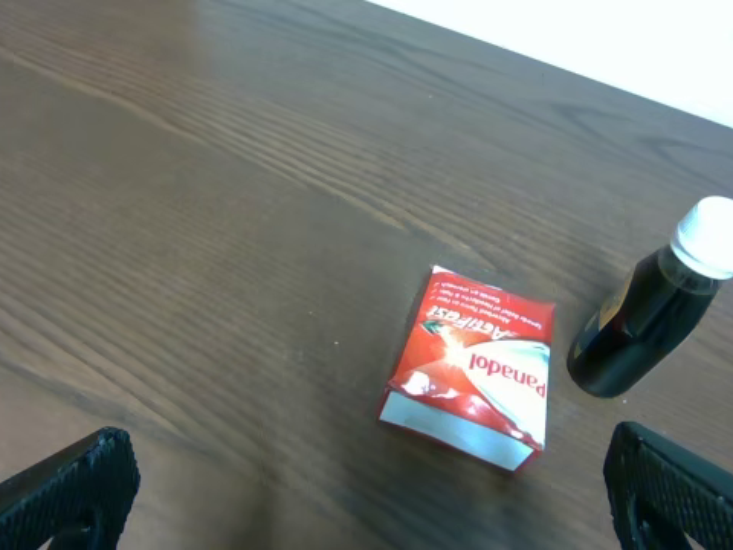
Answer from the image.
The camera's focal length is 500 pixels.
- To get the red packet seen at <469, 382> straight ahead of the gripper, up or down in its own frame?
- Down.
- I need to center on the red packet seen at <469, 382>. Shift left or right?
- Right.
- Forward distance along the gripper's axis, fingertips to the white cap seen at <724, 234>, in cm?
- Approx. 11.4cm.
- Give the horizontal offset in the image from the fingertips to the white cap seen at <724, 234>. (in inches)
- Right: 5.8in.
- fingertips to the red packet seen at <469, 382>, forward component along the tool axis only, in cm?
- Approx. 10.7cm.
